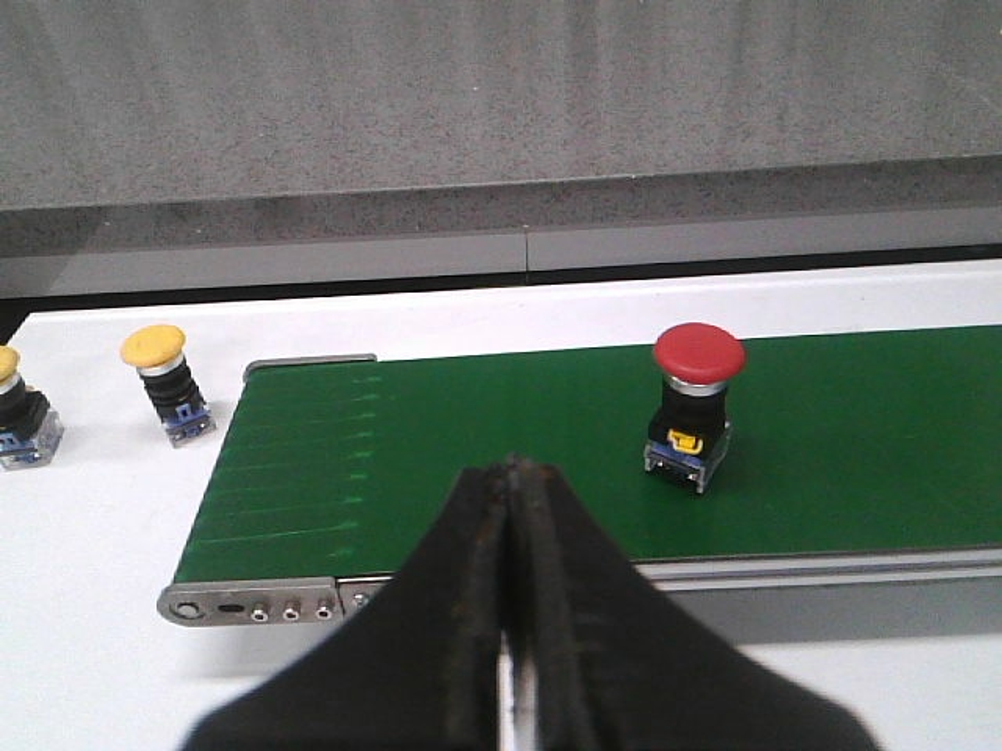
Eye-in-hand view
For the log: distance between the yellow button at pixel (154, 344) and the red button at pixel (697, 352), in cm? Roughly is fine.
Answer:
33
